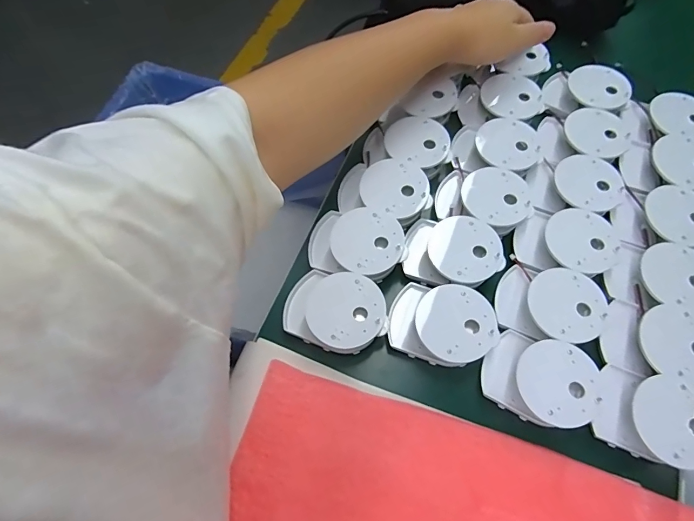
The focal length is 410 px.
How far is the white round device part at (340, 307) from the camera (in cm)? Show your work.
Edges: (282, 316), (386, 316)
True size ≈ 8.6 cm
Size in pixels = 386 - 282 = 104 px
Depth = focal length × true size / size in pixels = 410 × 8.6 / 104 = 33.9 cm
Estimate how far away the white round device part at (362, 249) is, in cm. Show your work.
Edges: (309, 242), (405, 242)
True size ≈ 8.5 cm
Size in pixels = 405 - 309 = 96 px
Depth = focal length × true size / size in pixels = 410 × 8.5 / 96 = 36.3 cm
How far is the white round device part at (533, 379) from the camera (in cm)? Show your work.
Edges: (481, 369), (601, 393)
True size ≈ 9.4 cm
Size in pixels = √((601 - 481)² + (393 - 369)²) = 122 px
Depth = focal length × true size / size in pixels = 410 × 9.4 / 122 = 31.6 cm
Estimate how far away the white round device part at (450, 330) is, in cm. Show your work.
Edges: (387, 329), (498, 329)
True size ≈ 9.1 cm
Size in pixels = 498 - 387 = 111 px
Depth = focal length × true size / size in pixels = 410 × 9.1 / 111 = 33.6 cm
